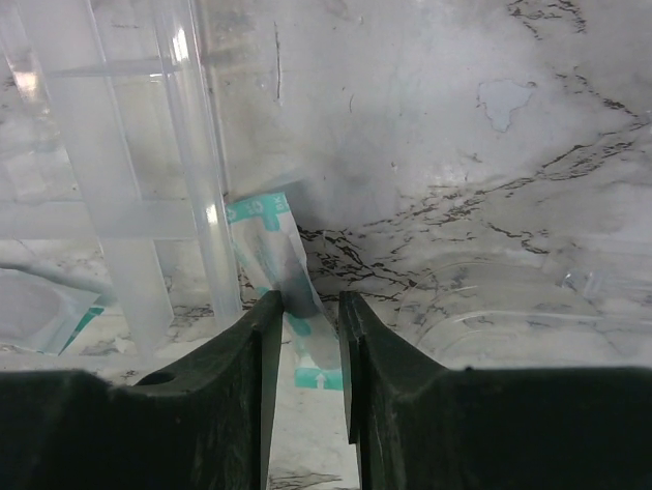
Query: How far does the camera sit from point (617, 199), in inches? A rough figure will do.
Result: About 5 inches.
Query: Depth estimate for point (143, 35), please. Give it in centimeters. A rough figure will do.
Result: Point (143, 35) sits about 12 centimeters away.
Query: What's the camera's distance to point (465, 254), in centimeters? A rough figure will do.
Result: Roughly 15 centimeters.
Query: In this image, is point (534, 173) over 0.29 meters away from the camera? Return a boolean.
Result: False
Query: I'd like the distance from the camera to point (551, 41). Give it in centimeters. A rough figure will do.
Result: Depth: 11 centimeters.
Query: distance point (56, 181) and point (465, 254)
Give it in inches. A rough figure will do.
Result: Close to 6 inches.
